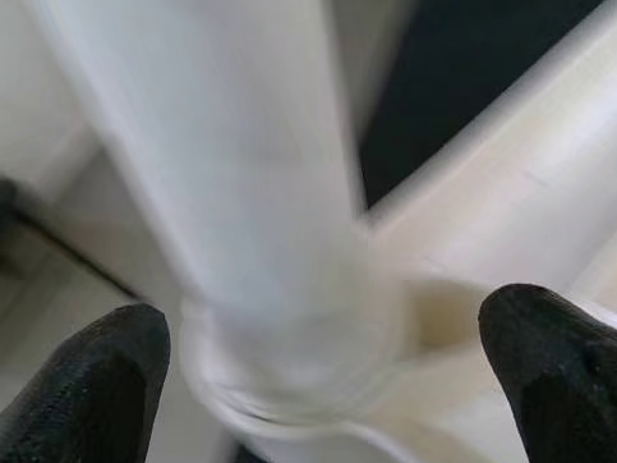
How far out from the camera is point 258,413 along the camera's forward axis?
0.367ft

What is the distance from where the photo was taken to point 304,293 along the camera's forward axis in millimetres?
103

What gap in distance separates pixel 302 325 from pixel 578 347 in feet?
0.162

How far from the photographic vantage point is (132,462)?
0.076 metres

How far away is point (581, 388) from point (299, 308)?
2.01 inches

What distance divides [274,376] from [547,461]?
0.175 ft

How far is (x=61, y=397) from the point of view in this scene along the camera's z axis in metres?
0.065

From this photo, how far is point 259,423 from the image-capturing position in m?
0.111

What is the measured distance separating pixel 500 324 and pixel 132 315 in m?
0.066

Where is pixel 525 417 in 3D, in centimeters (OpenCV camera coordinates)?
(3.5, 3.0, 8.3)

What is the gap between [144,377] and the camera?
0.084 metres

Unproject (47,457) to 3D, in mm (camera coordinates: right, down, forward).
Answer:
(-31, 27, 59)

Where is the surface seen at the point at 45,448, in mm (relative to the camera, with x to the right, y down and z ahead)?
(-31, 26, 59)

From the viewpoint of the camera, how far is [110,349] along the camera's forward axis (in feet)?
0.250

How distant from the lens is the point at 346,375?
0.109m

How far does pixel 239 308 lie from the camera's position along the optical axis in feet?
0.340
